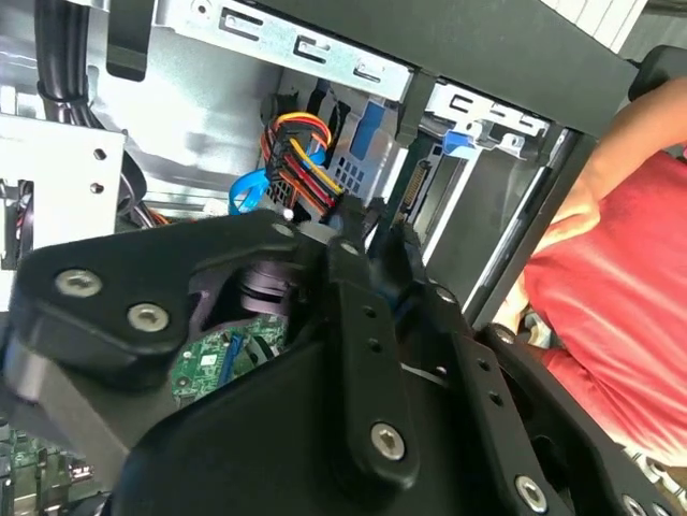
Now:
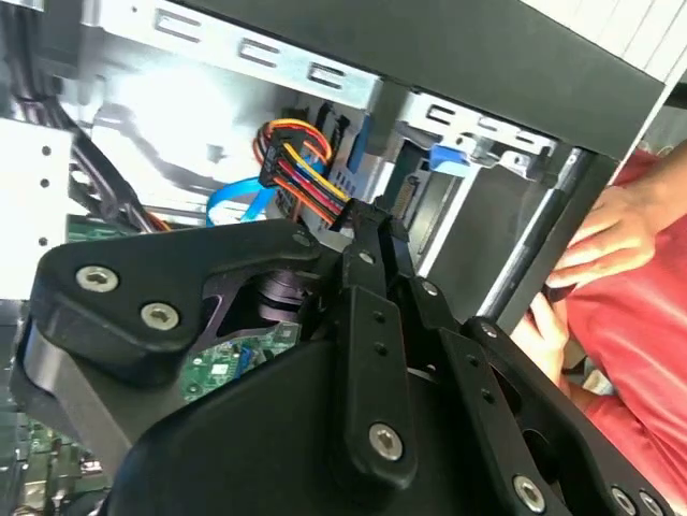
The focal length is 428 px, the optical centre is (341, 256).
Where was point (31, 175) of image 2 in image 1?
[80, 180]
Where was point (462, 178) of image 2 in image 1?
[466, 161]
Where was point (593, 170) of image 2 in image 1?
[578, 148]
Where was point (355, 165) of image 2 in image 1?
[362, 151]
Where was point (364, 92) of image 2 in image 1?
[399, 85]
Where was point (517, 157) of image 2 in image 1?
[515, 139]
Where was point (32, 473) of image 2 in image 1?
[20, 488]
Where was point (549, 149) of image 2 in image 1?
[543, 131]
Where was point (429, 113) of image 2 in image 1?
[452, 102]
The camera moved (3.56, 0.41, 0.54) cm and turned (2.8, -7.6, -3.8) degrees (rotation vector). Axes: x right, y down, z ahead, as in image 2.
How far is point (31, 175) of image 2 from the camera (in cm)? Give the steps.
In image 1: (80, 180)
Lens distortion: small
Corrected for the turn = (80, 180) rotated by (-2.8, 7.6, 3.8) degrees = (158, 192)
Parallax in x = 158 - 31 = 127 px
Pixels from centre = 158 - 341 = -183 px
Depth = (focal length * move right - pixels from centre * move ahead) / parallax = (428 * 3.56 - (-183) * 0.54) / 127 = (1523.68 - (-98.82)) / 127 = 1622.5 / 127 = 12.8 cm
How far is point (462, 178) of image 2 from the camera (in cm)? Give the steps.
In image 1: (466, 161)
Lens distortion: small
Corrected for the turn = (466, 161) rotated by (-2.8, 7.6, 3.8) degrees = (535, 189)
Parallax in x = 535 - 462 = 73 px
Pixels from centre = 535 - 341 = 194 px
Depth = (focal length * move right - pixels from centre * move ahead) / parallax = (428 * 3.56 - 194 * 0.54) / 73 = (1523.68 - 104.76) / 73 = 1418.92 / 73 = 19.4 cm
